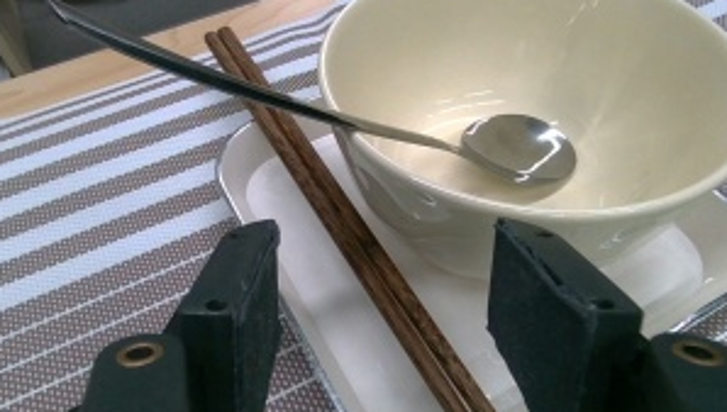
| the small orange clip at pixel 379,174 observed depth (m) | can't see any small orange clip |
| steel spoon visible | YES |
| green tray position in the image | not in frame |
